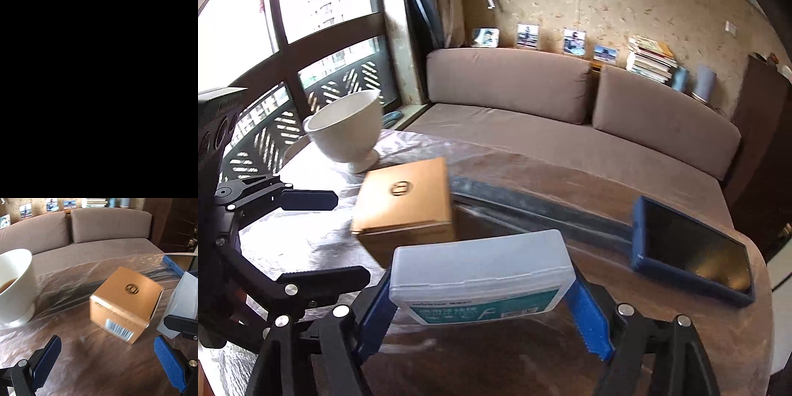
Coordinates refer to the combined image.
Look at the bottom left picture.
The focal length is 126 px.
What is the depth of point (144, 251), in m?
1.127
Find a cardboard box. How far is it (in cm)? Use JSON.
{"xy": [124, 304], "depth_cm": 10.3}
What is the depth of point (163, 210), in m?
1.059
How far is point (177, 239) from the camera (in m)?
1.405
